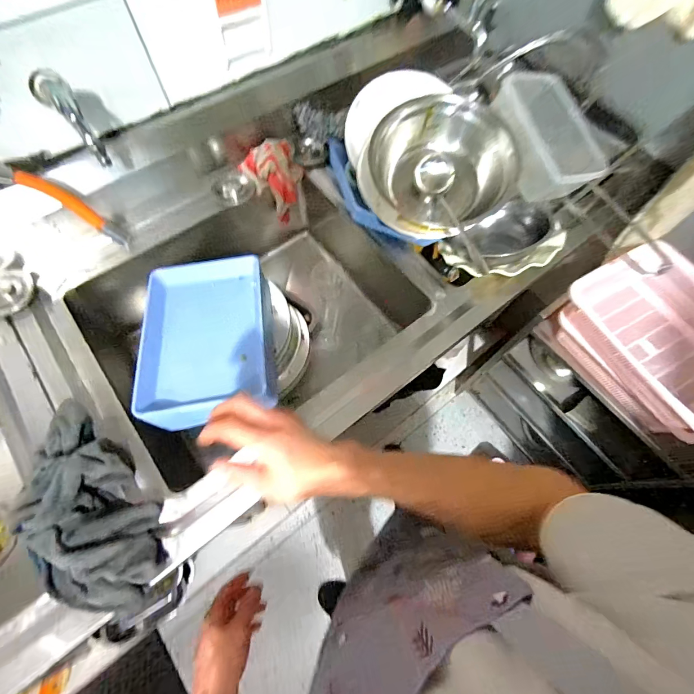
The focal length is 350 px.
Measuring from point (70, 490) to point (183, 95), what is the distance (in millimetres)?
636

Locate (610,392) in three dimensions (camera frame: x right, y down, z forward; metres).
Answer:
(0.642, 0.112, 0.845)

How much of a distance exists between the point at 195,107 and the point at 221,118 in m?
0.054

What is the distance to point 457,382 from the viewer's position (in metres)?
1.467

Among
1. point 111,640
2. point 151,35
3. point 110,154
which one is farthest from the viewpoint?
point 111,640

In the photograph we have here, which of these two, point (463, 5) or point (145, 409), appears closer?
point (145, 409)

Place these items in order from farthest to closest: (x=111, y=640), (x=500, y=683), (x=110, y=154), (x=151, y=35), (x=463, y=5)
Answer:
(x=111, y=640) > (x=463, y=5) > (x=110, y=154) > (x=151, y=35) > (x=500, y=683)

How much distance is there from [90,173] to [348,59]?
0.674m

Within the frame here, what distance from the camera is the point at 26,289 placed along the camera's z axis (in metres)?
0.578

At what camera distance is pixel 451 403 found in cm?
147.3

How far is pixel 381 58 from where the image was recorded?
0.871m

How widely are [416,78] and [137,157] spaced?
52.9 centimetres

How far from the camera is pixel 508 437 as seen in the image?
1387 millimetres

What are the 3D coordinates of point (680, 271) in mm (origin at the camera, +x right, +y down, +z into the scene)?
(737, -168, 769)

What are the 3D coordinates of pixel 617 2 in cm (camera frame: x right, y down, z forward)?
(49.5, -63.2, 63.7)

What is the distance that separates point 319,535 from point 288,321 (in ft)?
3.077

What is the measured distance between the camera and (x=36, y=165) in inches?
21.11

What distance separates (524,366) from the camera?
1.084m

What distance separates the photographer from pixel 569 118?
67.3 cm

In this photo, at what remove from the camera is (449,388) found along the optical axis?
4.873 feet

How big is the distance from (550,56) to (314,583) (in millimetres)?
1612

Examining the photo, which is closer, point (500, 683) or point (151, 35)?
point (500, 683)

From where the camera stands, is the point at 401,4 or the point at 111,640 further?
the point at 111,640
